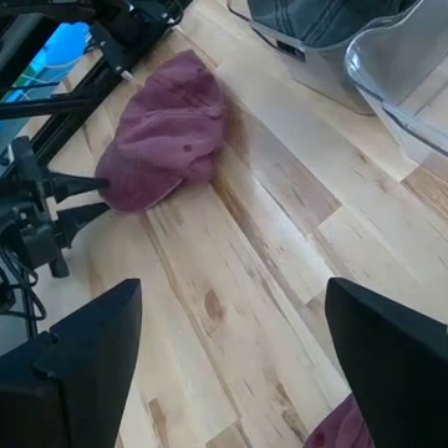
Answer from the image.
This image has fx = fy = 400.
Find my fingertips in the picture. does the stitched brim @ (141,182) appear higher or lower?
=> The stitched brim @ (141,182) is higher in the picture.
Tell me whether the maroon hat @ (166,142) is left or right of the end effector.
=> left
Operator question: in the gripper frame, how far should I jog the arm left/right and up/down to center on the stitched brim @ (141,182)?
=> Move 8.5 centimetres left and 6.6 centimetres down.
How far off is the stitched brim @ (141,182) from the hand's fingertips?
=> I'd put it at 38.7 centimetres.
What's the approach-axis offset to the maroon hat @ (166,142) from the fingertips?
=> It's 36.2 centimetres.
